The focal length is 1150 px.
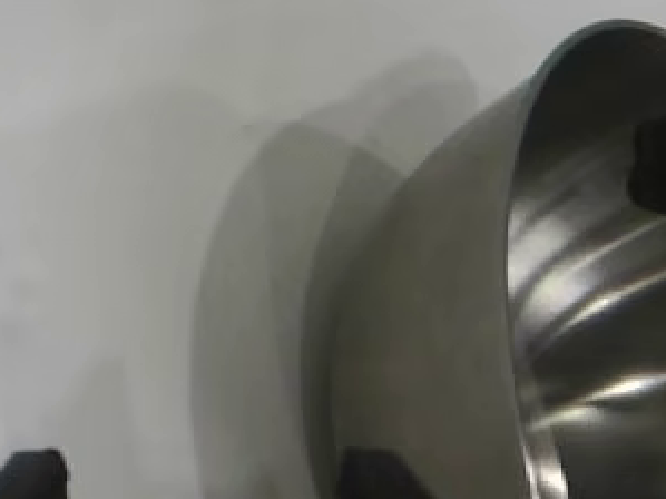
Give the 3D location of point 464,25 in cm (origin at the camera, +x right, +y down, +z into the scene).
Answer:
(4.8, -8.2, 43.4)

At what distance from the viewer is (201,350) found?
0.967 feet

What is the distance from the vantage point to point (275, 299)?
0.319 meters

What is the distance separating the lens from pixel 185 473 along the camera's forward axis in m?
0.279

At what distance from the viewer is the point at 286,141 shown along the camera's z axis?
0.343 m

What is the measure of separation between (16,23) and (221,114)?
67 mm

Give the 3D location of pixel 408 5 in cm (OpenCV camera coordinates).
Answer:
(2.6, -8.6, 41.3)

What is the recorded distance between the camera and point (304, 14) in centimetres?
37.0

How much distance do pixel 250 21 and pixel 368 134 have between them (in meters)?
0.053

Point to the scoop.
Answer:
[444,326]

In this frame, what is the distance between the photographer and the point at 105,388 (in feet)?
0.881

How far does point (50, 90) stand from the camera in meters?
0.284

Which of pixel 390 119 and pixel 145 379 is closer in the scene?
pixel 145 379

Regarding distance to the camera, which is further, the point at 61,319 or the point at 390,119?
the point at 390,119

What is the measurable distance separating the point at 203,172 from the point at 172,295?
4.0 centimetres

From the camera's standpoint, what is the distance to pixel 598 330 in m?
0.356

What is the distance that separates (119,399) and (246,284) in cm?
5.7
